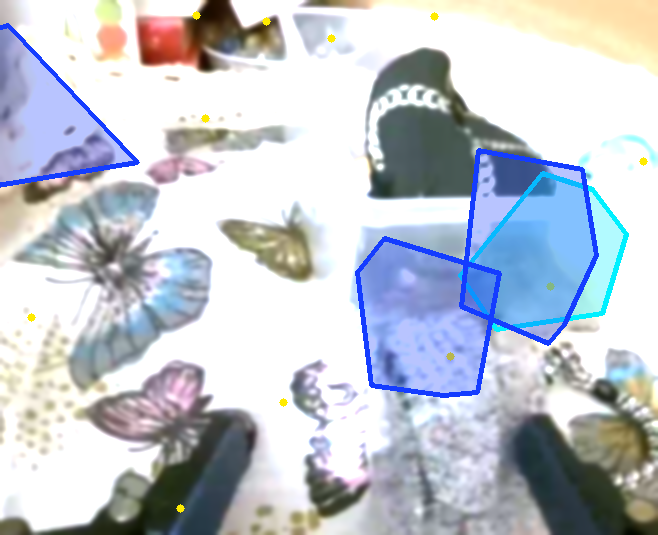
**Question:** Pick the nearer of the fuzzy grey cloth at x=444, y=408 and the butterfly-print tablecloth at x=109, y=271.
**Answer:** The fuzzy grey cloth

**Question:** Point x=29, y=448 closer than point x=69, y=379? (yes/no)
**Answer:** Yes

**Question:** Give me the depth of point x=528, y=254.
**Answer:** 11.3 cm

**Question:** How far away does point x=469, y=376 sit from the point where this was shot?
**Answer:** 10.5 cm

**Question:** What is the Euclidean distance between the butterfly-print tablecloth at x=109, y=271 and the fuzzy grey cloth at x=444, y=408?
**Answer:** 13.3 cm

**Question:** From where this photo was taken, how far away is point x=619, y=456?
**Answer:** 12.2 cm

